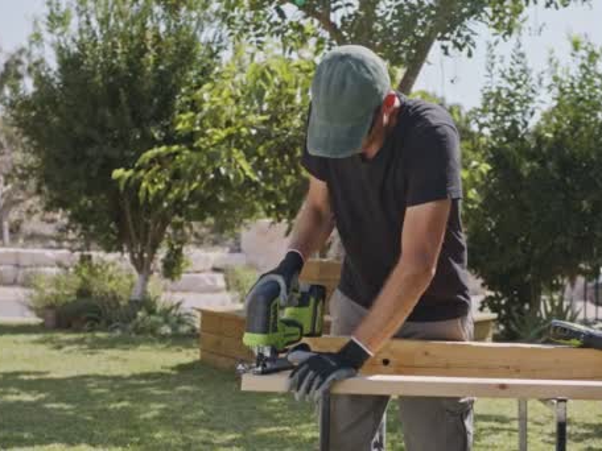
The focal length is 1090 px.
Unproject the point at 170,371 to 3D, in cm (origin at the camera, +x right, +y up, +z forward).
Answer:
(-115, -129, 962)

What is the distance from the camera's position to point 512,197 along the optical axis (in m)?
12.5

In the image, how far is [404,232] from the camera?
10.6ft

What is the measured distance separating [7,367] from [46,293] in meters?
4.87

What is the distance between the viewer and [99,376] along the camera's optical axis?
927 cm

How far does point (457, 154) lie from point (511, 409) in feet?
17.2

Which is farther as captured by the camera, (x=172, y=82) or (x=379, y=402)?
(x=172, y=82)

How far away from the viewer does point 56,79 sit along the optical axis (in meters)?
14.6

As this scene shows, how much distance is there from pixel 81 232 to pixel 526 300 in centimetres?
634

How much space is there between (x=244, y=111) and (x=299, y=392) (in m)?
7.48

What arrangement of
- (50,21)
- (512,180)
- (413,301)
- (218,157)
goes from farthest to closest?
(50,21)
(512,180)
(218,157)
(413,301)

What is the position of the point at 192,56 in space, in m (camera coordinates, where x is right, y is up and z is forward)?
(-1.43, 2.23, 14.38)

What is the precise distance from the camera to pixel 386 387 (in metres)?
3.05

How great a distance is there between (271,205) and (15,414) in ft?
18.7

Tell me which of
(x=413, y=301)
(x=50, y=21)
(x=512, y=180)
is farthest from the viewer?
(x=50, y=21)

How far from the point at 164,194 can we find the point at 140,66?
1.74 m

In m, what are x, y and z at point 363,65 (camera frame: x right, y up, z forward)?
(0.18, 0.46, 3.14)

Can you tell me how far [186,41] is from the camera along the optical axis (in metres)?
14.4

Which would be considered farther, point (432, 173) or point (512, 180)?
point (512, 180)

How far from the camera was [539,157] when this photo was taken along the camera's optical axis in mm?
12370

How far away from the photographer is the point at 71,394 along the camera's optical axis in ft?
26.8

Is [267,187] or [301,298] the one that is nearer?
[301,298]

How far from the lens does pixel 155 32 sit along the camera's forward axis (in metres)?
14.6
